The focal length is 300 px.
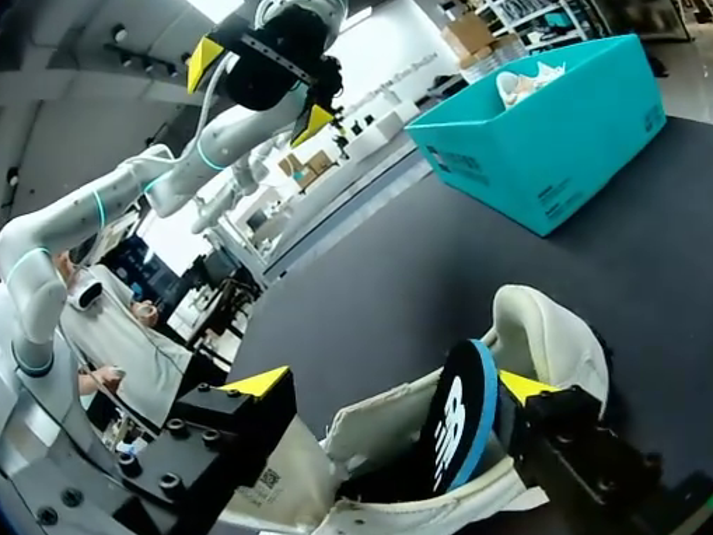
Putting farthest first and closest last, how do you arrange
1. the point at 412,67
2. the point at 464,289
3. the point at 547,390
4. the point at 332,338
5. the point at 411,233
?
the point at 412,67 → the point at 411,233 → the point at 332,338 → the point at 464,289 → the point at 547,390

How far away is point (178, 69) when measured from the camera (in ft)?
8.81

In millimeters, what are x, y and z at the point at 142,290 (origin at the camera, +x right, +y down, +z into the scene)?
(-1927, 206, 2115)

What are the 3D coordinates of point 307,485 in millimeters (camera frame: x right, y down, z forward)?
(-28, 110, 118)

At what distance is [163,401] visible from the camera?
3.098 feet

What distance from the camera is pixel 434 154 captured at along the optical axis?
1.558ft

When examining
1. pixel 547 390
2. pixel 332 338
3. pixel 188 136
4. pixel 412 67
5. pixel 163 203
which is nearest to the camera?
pixel 547 390

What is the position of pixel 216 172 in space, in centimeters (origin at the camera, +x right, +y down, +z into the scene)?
(-29.2, -19.0, 53.5)

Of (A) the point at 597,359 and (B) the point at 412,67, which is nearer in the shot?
(A) the point at 597,359

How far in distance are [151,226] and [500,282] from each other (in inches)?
235.83

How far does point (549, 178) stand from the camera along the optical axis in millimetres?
236

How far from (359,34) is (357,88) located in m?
0.97

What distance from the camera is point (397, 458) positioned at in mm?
142

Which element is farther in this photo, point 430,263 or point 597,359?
point 430,263

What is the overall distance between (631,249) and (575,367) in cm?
18.7

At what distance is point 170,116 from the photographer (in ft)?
12.50

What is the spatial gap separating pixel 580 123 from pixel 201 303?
5.66 metres

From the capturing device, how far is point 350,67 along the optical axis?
3760mm

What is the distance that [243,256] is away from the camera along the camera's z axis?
2.09 metres

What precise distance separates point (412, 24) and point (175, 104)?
402.2 centimetres

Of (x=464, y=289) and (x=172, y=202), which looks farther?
(x=172, y=202)

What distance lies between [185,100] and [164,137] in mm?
1339

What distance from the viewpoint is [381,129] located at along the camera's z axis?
1.74m
